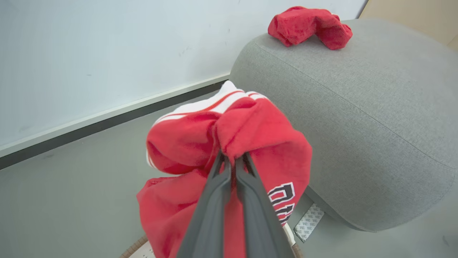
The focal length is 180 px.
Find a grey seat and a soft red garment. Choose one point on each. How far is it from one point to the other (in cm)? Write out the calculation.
Grey seat: pixel (366, 95), depth ~ 33.0 cm
Soft red garment: pixel (299, 22), depth ~ 36.9 cm
Difference in the image plane ~ 20.1 cm
Depth difference = 36.9 - 33.0 = 3.9 cm
Total distance = sqrt(difference in the image plane**2 + depth difference**2) = sqrt(20.1**2 + 3.9**2) = 20.5 cm
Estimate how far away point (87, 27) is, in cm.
39.5
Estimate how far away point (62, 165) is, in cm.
48.8
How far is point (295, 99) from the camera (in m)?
0.389
